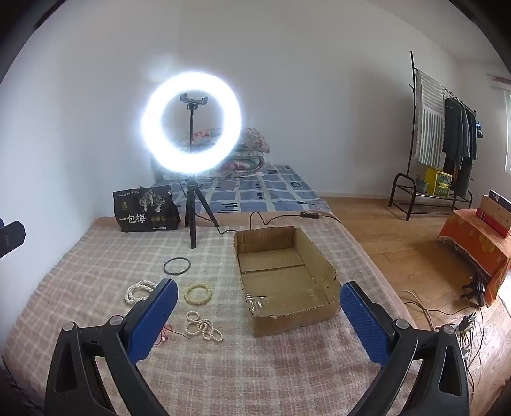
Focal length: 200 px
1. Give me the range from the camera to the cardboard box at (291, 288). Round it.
15 inches
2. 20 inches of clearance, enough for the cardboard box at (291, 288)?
Yes
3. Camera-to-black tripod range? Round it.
16 inches
